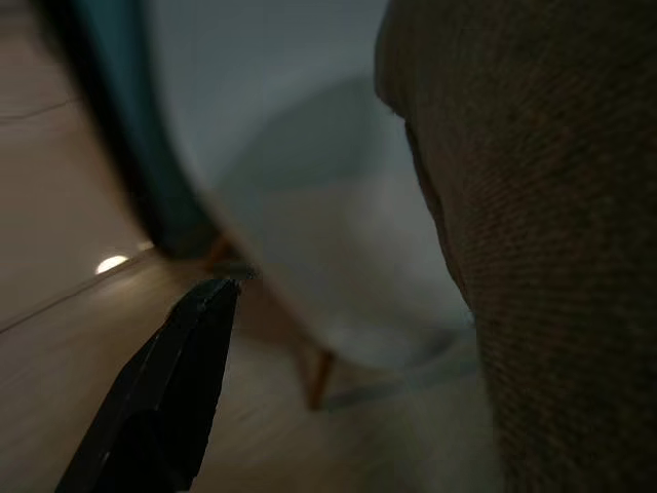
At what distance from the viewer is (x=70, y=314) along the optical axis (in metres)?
0.827

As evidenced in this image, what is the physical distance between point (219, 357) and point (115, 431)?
31 millimetres

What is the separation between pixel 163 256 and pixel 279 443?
17.46 inches

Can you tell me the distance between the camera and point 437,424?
85.2 cm

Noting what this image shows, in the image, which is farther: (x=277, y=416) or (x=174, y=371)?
(x=277, y=416)

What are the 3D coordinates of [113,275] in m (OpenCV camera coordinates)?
(-0.449, 0.062, 0.858)

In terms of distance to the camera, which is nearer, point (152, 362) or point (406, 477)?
point (152, 362)

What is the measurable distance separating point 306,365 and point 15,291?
0.596 m

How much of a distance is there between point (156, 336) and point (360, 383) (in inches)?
32.65

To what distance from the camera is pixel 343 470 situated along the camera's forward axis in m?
0.806

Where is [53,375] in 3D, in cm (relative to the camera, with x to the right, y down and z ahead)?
(-53.1, 24.8, 79.6)

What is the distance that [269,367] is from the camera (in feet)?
2.803

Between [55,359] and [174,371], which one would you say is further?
[55,359]

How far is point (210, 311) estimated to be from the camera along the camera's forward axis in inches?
3.64

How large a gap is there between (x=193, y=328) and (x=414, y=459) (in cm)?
86.4

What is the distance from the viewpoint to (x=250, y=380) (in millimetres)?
840

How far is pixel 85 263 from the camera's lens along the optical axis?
33.79 inches

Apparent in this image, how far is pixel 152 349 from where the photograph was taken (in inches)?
3.14

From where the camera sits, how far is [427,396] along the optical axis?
0.869 m

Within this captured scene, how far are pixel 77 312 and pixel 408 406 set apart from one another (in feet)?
2.267

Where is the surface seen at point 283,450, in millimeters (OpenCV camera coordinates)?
(-93, 395, 806)
